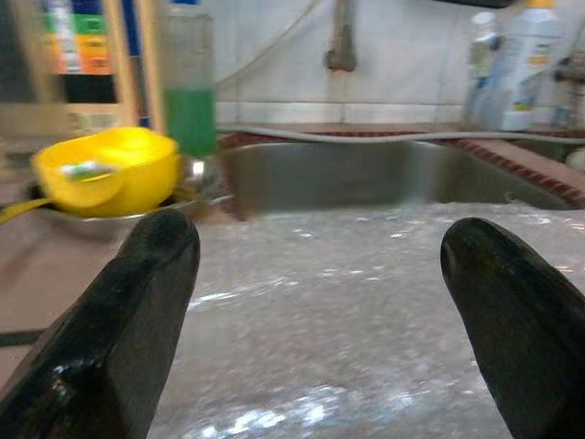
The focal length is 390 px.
Identify whichever of point column 51, row 129 and point column 532, row 172 lies farther from the camera.
Point column 532, row 172
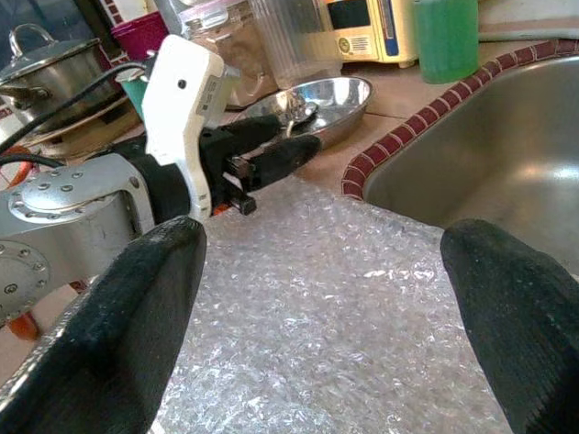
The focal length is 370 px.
Identify whichever of point column 402, row 308 and point column 454, row 10 lies farther from the camera.
Point column 454, row 10
